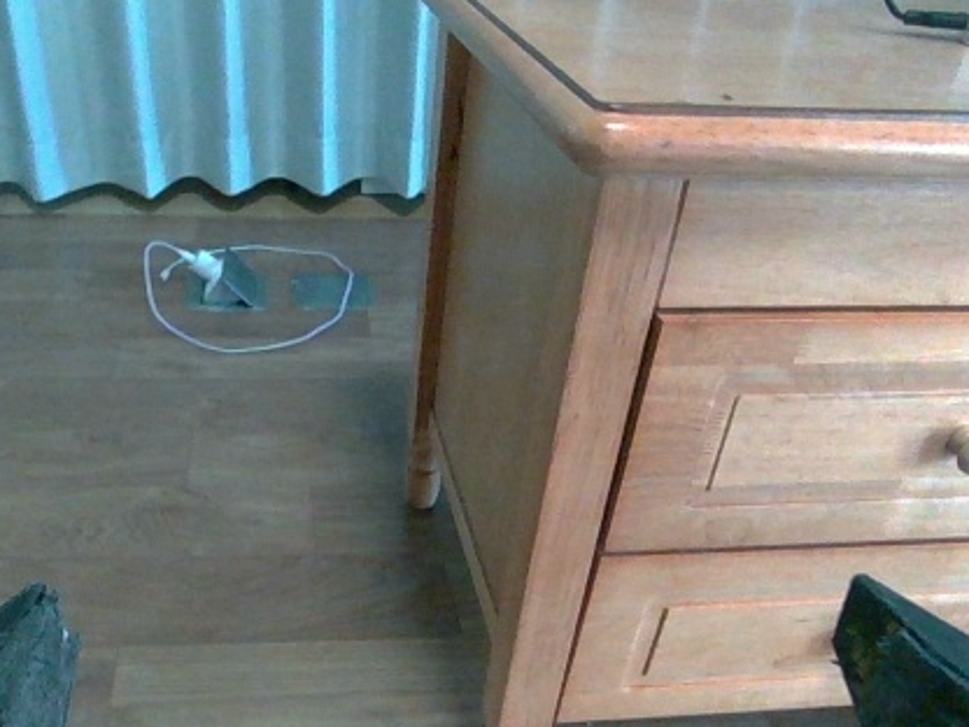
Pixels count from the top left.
Along the tool axis, the drawer seen at (788, 429) sits beyond the tool tip by 34.1 cm.
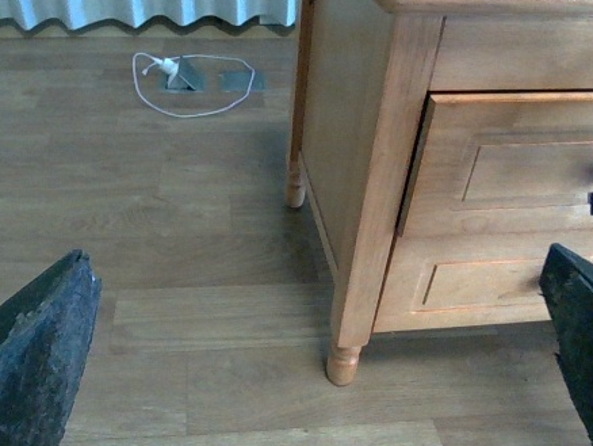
Along the tool axis, the drawer seen at (490, 53) sits beyond the tool tip by 32.7 cm.
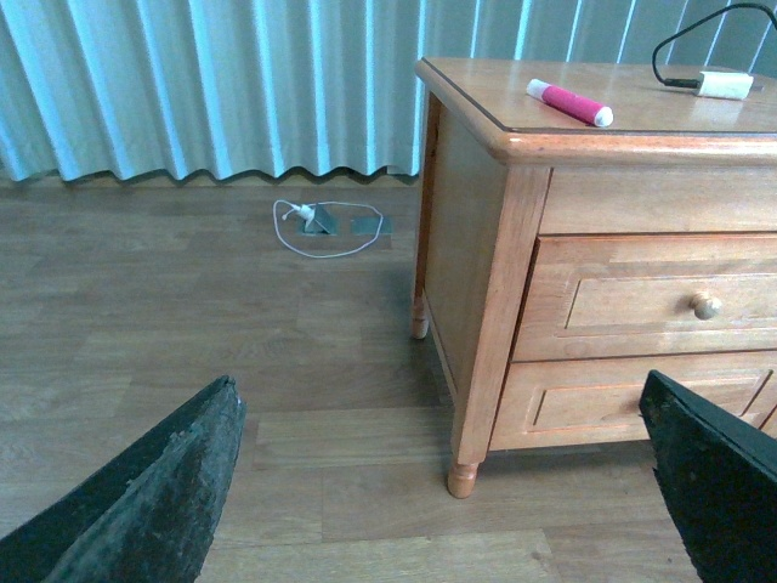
Along the tool axis, the pink marker sits beyond the tool tip by 37.1 cm.
